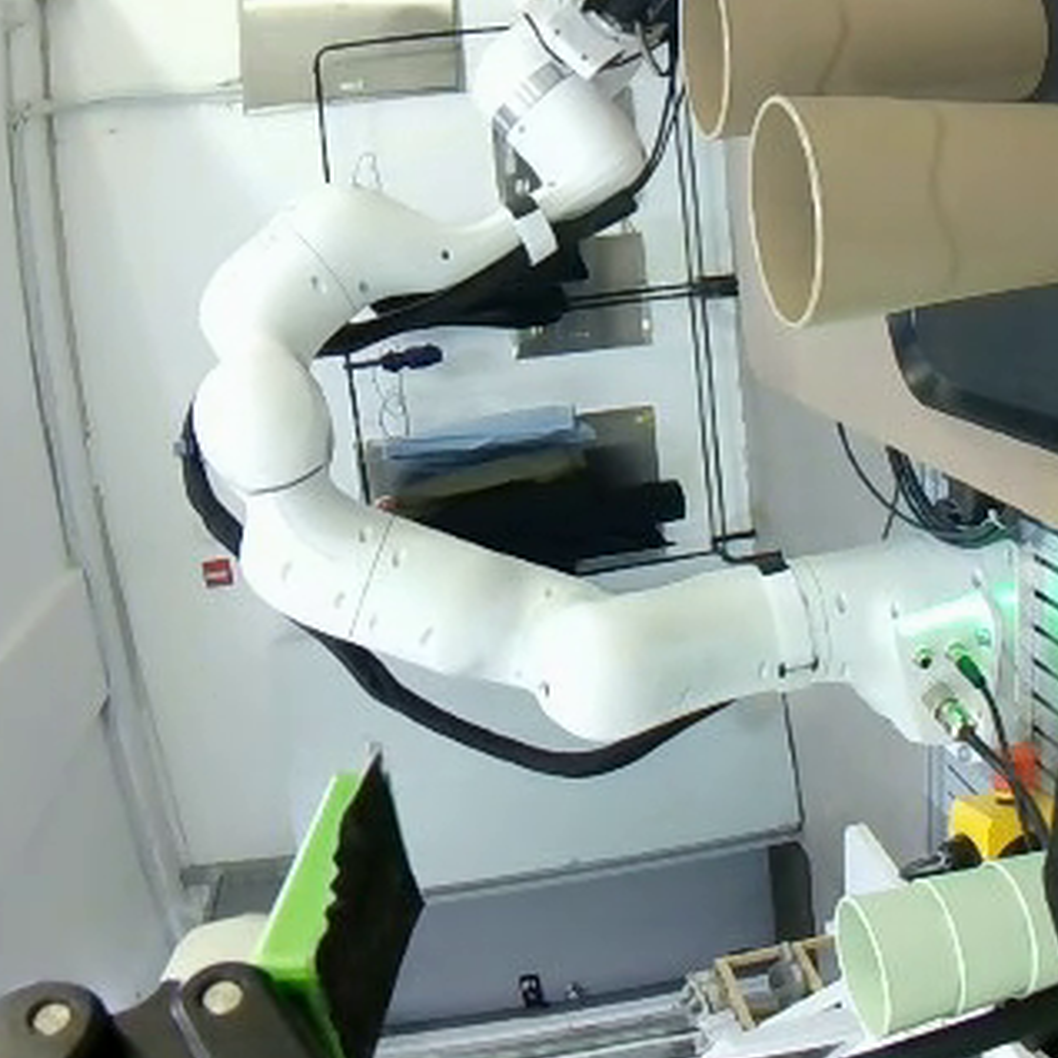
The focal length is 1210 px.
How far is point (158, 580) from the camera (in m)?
4.125
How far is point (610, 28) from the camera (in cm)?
97.6
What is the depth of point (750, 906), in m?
4.818
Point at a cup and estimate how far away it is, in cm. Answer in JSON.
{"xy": [773, 21], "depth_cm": 47.6}
